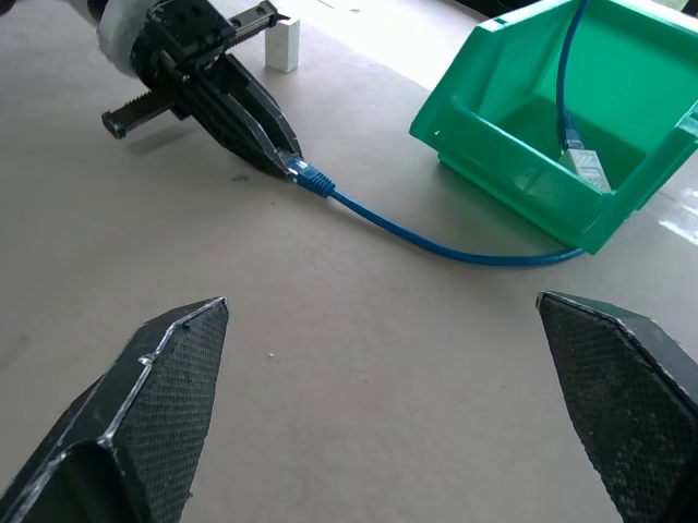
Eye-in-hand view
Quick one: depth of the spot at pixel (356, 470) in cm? Approx. 15.8 cm
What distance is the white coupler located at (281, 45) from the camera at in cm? Approx. 30.7 cm
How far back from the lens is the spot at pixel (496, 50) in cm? Approx. 25.4 cm
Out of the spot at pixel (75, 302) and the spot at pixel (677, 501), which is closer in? The spot at pixel (677, 501)
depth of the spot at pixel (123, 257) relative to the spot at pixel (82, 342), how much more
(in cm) Approx. 2.8 cm
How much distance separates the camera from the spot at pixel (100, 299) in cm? Approx. 18.8 cm
